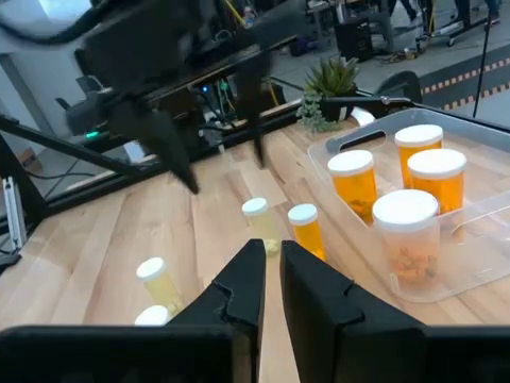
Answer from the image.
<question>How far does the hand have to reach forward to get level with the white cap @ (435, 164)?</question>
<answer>~19.2 cm</answer>
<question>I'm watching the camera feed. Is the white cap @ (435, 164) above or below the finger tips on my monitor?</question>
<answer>Above</answer>
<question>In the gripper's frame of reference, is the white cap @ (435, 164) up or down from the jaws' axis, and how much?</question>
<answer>Down: 2.5 cm</answer>
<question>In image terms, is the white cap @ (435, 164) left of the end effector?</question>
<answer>No</answer>
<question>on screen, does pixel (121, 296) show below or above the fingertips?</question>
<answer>Below</answer>
